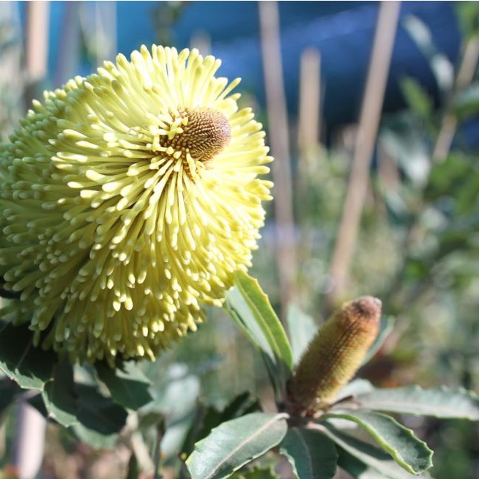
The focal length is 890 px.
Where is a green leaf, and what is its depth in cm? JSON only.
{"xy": [427, 402], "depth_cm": 29.5}
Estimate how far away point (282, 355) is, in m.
0.293
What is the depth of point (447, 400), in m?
0.297
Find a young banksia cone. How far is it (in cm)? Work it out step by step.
Location: (335, 354)
Edges: (296, 411), (374, 298)
Apparent size = √((374 − 296)² + (411 − 298)²) = 137 px
Real size ≈ 4.4 cm
Depth = focal length × real size / apparent size = 890 × 4.4 / 137 = 28.6 cm
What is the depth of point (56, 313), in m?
0.268
